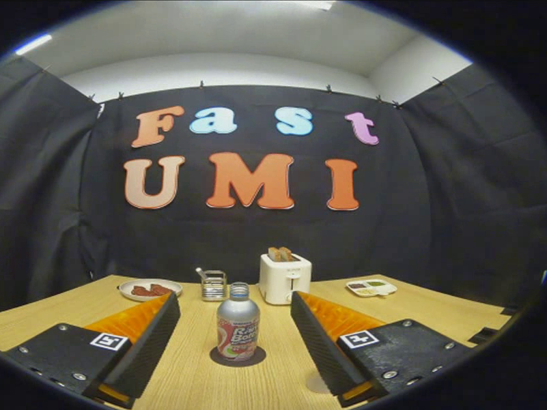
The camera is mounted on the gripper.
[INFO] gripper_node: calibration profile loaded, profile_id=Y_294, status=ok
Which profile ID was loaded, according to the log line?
Y_294
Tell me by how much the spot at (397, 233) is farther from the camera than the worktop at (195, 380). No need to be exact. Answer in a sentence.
Measured from the camera, the spot at (397, 233) sits behind the worktop at (195, 380) by 74 cm.
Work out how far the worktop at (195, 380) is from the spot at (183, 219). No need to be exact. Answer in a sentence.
The Euclidean distance from the worktop at (195, 380) to the spot at (183, 219) measures 79 cm.
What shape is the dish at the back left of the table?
Round
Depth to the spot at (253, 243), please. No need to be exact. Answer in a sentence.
The spot at (253, 243) lies at roughly 92 cm from the camera.
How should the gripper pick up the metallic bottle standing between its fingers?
Grip its sides gently and keep it upright.
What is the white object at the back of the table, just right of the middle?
It is a toaster with bread in it.
